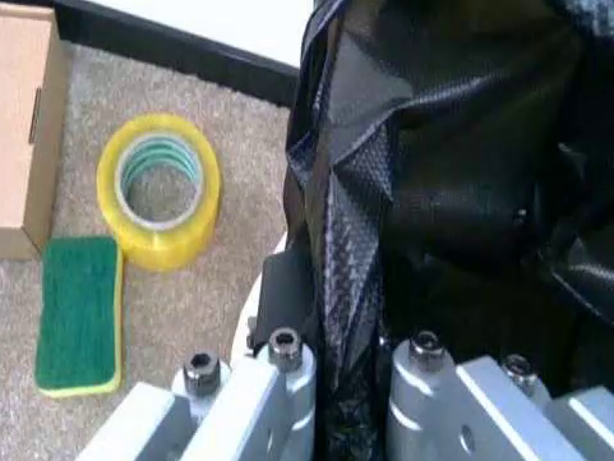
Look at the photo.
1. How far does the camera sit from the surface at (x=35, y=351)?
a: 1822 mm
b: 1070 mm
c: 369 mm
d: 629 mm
c
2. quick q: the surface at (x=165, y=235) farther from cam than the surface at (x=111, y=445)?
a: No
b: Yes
b
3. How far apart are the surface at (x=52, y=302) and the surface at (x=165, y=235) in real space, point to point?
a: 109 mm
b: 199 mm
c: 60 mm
a
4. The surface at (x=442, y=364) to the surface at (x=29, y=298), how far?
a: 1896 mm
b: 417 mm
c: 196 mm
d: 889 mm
b
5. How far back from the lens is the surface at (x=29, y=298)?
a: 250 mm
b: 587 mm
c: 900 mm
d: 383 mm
d
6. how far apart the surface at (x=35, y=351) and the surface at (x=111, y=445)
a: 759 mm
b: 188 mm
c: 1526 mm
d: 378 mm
d
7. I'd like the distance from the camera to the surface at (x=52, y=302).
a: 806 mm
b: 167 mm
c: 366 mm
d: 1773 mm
c
